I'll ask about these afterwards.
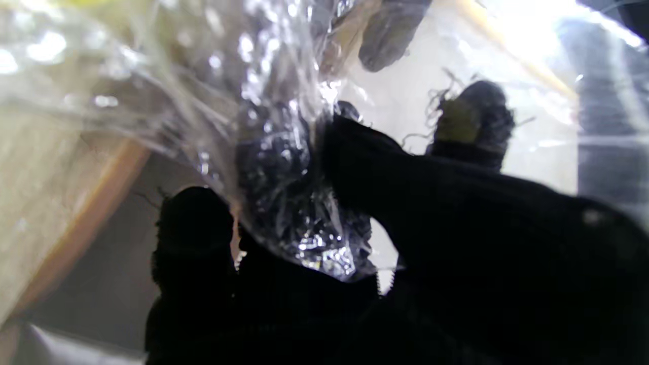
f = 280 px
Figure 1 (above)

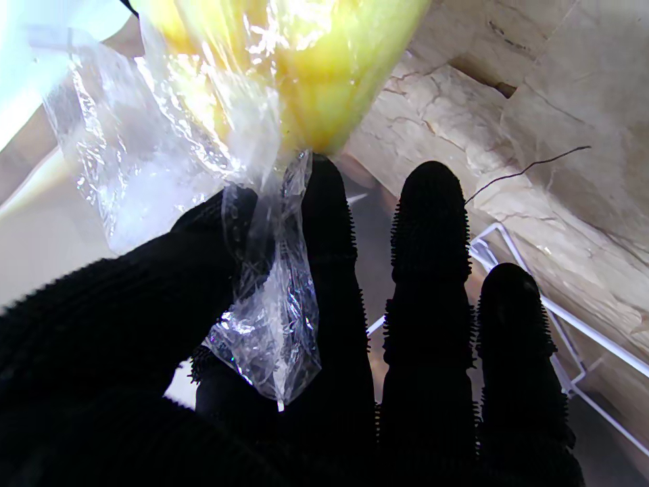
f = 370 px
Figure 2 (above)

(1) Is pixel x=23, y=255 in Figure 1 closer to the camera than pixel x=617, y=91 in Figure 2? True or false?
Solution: false
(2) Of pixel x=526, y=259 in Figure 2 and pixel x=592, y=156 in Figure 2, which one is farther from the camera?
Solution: pixel x=526, y=259 in Figure 2
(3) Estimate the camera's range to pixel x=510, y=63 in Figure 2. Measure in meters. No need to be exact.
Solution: 0.14 m
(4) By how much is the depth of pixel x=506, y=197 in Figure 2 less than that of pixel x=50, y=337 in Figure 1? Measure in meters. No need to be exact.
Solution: 0.12 m
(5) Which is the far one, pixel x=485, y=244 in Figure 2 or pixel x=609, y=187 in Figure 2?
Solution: pixel x=485, y=244 in Figure 2
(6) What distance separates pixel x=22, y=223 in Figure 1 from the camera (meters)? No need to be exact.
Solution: 0.23 m
